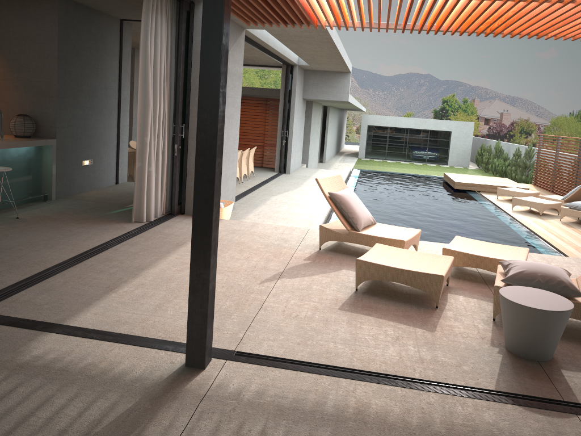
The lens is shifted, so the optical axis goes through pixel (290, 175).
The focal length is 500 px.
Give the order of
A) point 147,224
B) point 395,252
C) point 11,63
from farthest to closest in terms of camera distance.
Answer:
point 11,63, point 147,224, point 395,252

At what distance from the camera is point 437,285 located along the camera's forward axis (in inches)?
166

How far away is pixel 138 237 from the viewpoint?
5793mm

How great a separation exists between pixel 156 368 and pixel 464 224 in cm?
775

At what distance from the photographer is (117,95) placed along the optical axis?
898 cm

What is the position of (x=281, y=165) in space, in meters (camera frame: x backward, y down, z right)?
(-15.24, -0.32, -0.28)

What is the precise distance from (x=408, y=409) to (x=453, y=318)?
1.53m

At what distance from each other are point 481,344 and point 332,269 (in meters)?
1.80

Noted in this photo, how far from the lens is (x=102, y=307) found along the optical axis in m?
3.77

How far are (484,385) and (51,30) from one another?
7.05 metres

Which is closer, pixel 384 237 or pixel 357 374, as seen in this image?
pixel 357 374

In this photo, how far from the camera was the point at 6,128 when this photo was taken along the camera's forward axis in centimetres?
749

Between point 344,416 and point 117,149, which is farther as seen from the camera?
point 117,149

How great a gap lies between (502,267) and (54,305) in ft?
12.5

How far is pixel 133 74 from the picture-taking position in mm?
13479

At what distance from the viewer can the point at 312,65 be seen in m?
14.5

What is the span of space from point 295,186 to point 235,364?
9.82 metres

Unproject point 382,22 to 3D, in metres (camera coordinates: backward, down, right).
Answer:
(-7.00, -2.13, 1.29)

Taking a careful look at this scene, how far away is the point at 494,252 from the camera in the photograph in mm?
5217

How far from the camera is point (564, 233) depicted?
9361 millimetres

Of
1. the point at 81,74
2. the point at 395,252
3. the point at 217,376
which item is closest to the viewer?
the point at 217,376

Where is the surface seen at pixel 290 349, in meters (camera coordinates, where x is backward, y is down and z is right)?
(-3.32, 1.15, 0.00)
